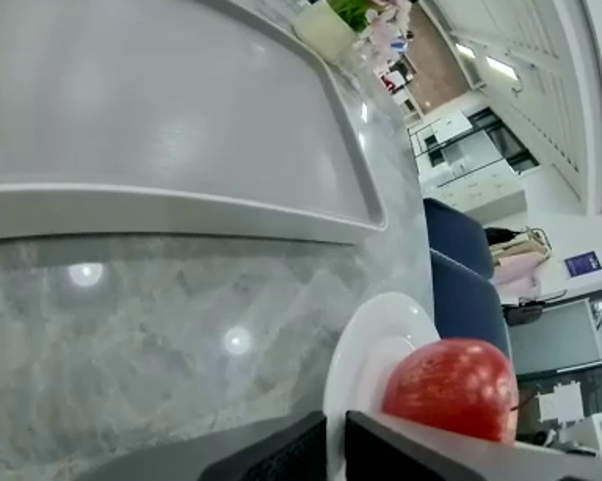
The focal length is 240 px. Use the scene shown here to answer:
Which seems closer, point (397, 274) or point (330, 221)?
point (330, 221)

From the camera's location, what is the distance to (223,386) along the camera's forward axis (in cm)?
9.3

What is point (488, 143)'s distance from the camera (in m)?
3.802

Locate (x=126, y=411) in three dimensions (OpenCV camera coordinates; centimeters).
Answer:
(-6.8, 5.8, 6.4)

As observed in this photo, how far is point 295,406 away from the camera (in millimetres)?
110

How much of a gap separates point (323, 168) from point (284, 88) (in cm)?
9.5

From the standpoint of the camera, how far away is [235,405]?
3.61 inches

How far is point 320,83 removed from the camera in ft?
0.921

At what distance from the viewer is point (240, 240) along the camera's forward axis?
0.136 meters

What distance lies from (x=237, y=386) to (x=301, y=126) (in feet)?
0.709

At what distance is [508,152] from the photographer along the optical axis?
3901 millimetres

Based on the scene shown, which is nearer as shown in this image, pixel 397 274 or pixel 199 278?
pixel 199 278

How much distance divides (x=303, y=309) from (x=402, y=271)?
178 mm

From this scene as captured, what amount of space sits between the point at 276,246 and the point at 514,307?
2.958 metres

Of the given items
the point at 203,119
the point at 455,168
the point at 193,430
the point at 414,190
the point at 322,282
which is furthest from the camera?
the point at 455,168

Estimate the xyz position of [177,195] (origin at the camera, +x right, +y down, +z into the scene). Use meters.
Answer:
(-0.045, -0.018, 0.085)

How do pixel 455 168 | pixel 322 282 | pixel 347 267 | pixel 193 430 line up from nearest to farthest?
pixel 193 430 → pixel 322 282 → pixel 347 267 → pixel 455 168

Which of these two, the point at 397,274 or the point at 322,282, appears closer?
the point at 322,282

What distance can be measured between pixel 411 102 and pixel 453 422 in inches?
289.67

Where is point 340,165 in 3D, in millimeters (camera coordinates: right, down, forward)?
(38, -76, 237)

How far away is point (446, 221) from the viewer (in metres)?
0.761

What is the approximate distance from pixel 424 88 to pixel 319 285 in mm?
7287

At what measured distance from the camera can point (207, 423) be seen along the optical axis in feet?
0.262
